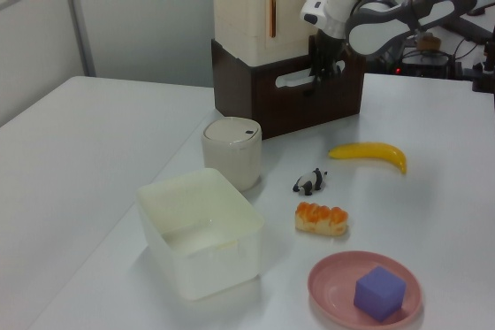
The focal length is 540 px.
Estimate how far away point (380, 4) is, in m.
1.078
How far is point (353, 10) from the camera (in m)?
1.158
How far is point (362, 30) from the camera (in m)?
1.071
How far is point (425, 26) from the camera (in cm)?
101.6
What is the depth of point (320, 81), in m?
1.385
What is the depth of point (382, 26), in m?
1.051
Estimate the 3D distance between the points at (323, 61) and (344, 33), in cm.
11.4
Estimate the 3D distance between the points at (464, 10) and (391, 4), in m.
0.157
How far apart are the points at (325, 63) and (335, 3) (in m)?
0.176
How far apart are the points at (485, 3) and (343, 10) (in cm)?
29.2
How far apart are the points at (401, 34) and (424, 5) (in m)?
0.069
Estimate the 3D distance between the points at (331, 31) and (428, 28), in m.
0.248
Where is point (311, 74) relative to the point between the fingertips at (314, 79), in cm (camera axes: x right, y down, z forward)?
-0.7, -1.1, 0.0
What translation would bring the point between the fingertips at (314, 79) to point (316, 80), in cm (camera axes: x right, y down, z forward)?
0.1, 1.0, -2.1
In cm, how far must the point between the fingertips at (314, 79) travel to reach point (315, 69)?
2.6
